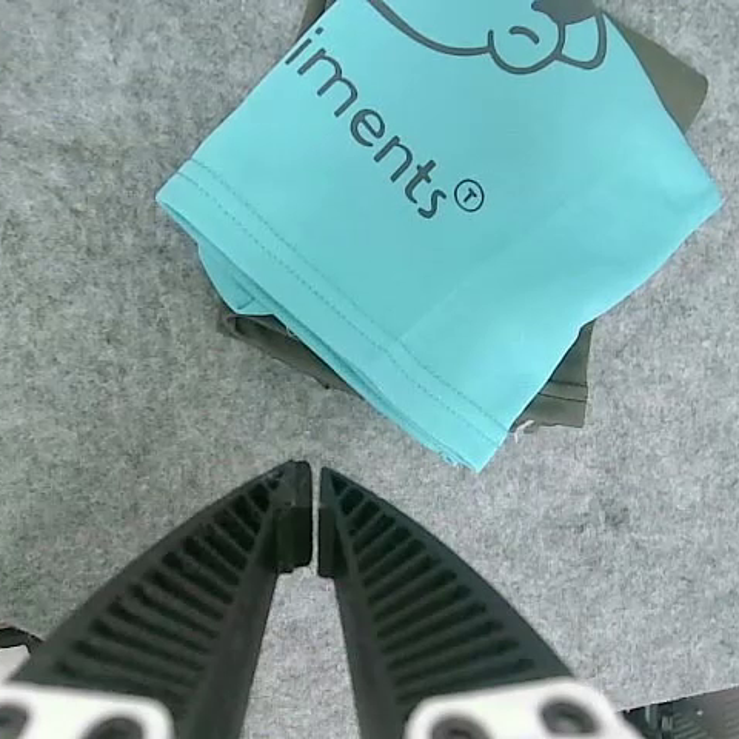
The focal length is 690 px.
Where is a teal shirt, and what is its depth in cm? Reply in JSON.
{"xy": [470, 231], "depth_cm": 24.7}
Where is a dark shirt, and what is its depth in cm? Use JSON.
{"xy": [259, 327], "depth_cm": 24.2}
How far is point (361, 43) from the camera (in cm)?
23.5
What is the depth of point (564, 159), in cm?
25.7
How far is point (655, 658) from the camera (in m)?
0.34
